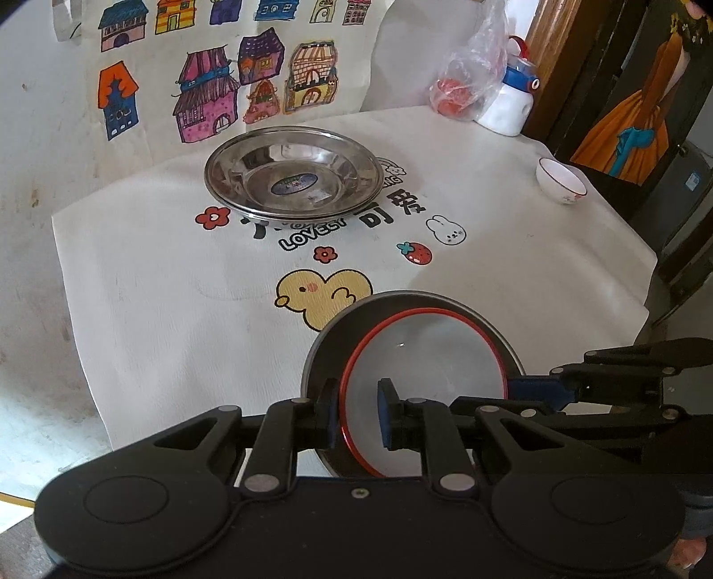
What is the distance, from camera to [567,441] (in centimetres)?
6.6

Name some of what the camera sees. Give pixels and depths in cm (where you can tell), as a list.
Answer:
- white printed tablecloth (178, 311): 20.7 cm
- grey metal bowl (329, 351): 15.7 cm
- small white cup-like bowl (559, 180)

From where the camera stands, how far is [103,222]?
23.6cm

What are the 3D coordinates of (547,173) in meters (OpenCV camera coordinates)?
(0.261, -0.188, 0.384)

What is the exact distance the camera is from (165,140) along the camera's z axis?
0.927 feet

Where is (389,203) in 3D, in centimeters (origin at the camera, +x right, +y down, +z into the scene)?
(2.9, -10.3, 31.9)

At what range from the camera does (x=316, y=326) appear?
0.734 feet

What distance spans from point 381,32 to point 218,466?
513 mm

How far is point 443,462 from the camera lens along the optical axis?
0.065 metres

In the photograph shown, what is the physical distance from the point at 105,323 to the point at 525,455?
255mm

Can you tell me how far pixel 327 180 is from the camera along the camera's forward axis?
12.05 inches

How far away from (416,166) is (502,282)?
0.182 metres

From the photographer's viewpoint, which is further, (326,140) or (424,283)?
(326,140)

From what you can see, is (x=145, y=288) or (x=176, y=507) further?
(x=145, y=288)

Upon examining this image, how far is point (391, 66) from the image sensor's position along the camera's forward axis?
412mm

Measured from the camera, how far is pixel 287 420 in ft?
0.290

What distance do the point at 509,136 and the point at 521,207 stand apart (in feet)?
0.824

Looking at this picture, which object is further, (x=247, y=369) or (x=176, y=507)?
(x=247, y=369)
